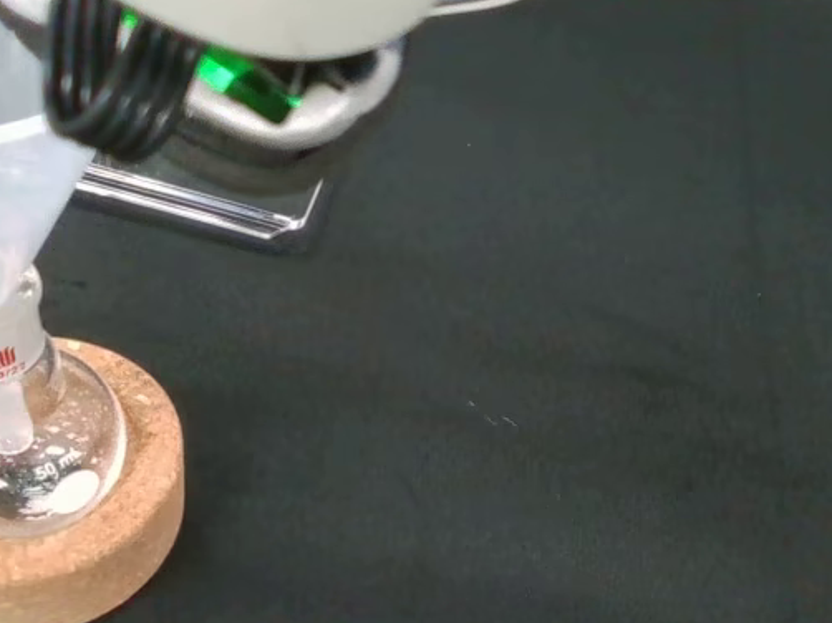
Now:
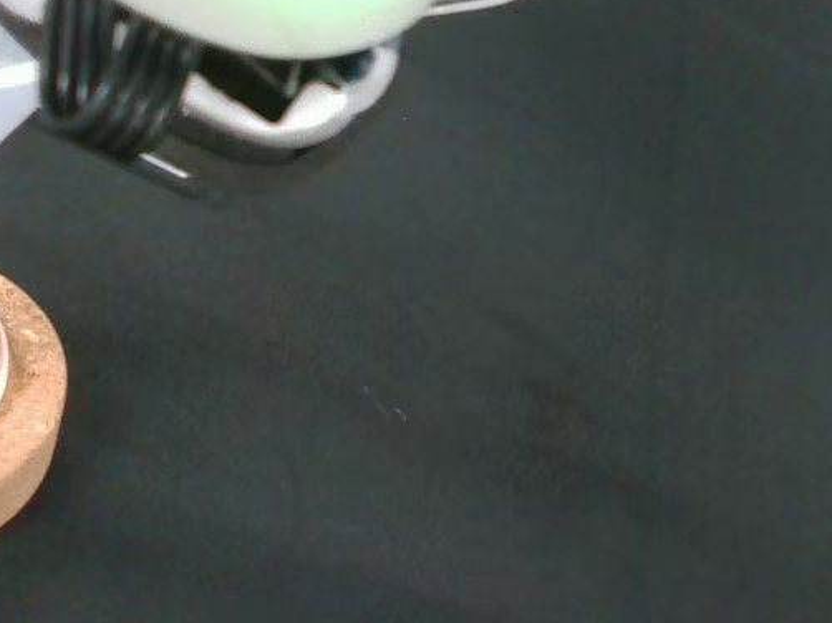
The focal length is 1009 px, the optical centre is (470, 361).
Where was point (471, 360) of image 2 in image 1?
[571, 358]
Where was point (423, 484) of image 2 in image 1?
[543, 485]
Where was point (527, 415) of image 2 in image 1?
[638, 402]
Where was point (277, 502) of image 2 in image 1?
[402, 523]
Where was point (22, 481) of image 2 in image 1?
[155, 534]
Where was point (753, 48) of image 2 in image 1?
[810, 9]
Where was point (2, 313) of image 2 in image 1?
[114, 384]
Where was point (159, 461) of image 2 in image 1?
[283, 501]
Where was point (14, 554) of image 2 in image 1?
[161, 607]
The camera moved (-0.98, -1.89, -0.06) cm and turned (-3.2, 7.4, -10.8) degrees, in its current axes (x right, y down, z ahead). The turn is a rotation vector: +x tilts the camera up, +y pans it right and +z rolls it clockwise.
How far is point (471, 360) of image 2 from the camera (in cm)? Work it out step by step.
In image 1: (571, 358)
Lens distortion: small
Without the rotation = (571, 358) rotated by (3.2, -7.4, 10.8) degrees = (445, 309)
Disparity in y = 309 - 360 = -51 px
Pixels from centre = 309 - 361 = -52 px
Depth = (focal length * move down - pixels from centre * move ahead) / disparity = (1009 * (-1.89) - (-52) * (-0.06)) / (-51) = (-1907.01 - 3.12) / (-51) = -1910.13 / (-51) = 37.5 cm
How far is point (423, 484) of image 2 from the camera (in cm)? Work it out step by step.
In image 1: (543, 485)
Lens distortion: small
Without the rotation = (543, 485) rotated by (3.2, -7.4, 10.8) degrees = (394, 428)
Disparity in y = 428 - 484 = -56 px
Pixels from centre = 428 - 361 = 67 px
Depth = (focal length * move down - pixels from centre * move ahead) / disparity = (1009 * (-1.89) - 67 * (-0.06)) / (-56) = (-1907.01 - (-4.02)) / (-56) = -1902.99 / (-56) = 34.0 cm
